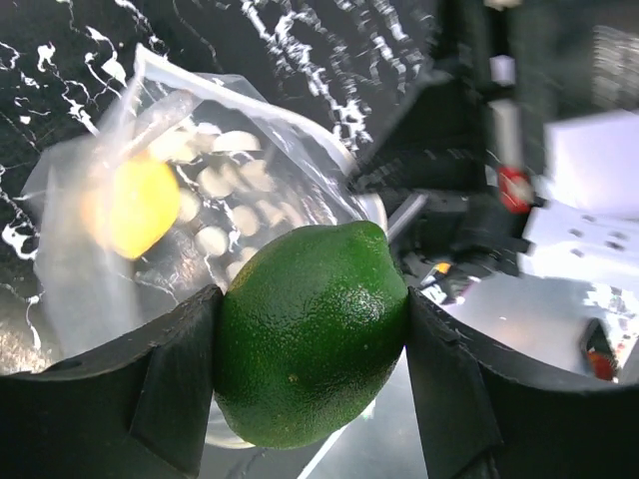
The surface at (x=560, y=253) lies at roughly 0.34m from the camera.
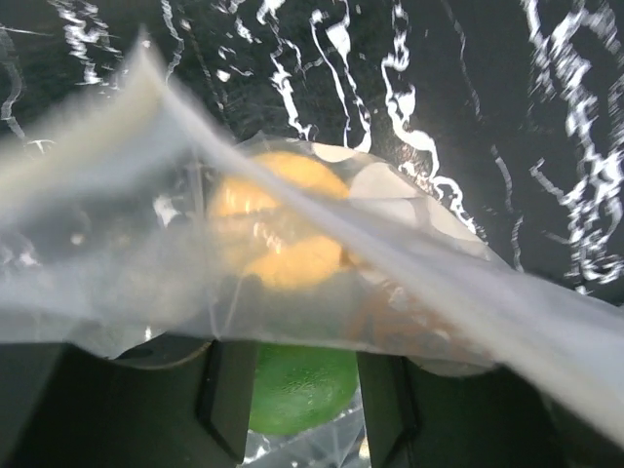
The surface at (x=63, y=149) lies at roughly 0.23m from the camera.
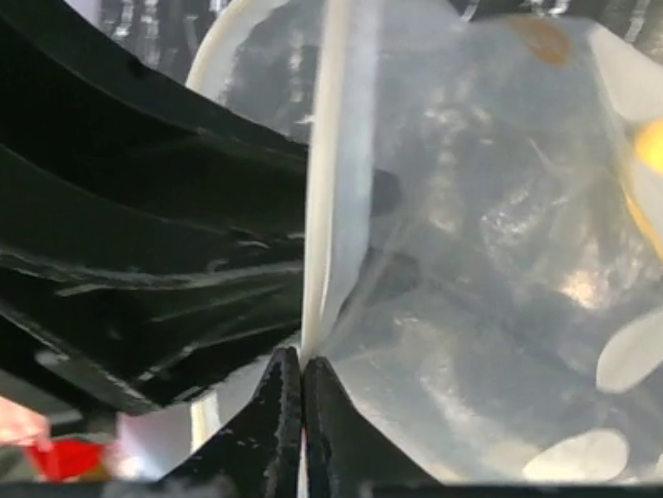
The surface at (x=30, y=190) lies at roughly 0.11m from the camera.
